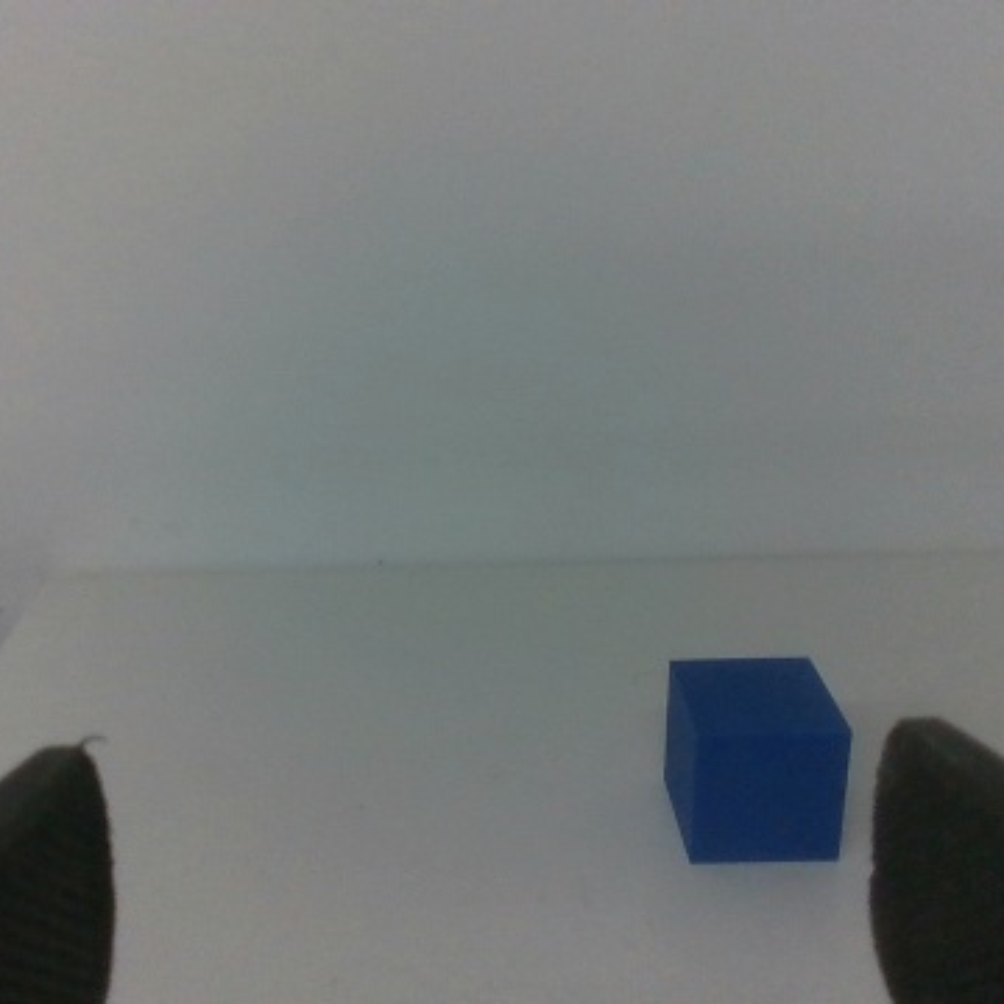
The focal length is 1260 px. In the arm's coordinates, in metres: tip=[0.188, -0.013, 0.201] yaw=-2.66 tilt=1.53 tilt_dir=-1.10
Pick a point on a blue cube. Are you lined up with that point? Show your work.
Blue cube: at (759, 754)
Where the gripper would land if it went straight down: below the picture
Gap right in the picture ≈ 0.101 m
Gap up in the picture ≈ 0.247 m
Picture right, in the arm's axes = (cos(yaw), sin(yaw)) = (cos(-2.66), sin(-2.66)) = (-0.886, -0.463)
Picture up, in the arm's axes = (-sin(yaw), cos(yaw)) = (0.463, -0.886)
Move = gap right × picture right + gap up × picture up = 0.101 × (-0.886, -0.463) + 0.247 × (0.463, -0.886) = (0.025, -0.266) m
New position = tip + move = (0.188, -0.013) + (0.025, -0.266) = (0.213, -0.279) m
Distance to move = √(0.025² + (-0.266)²) = 0.267 m
Lined up (within 0.02 m)? 0.267 ≥ 0.02, so no
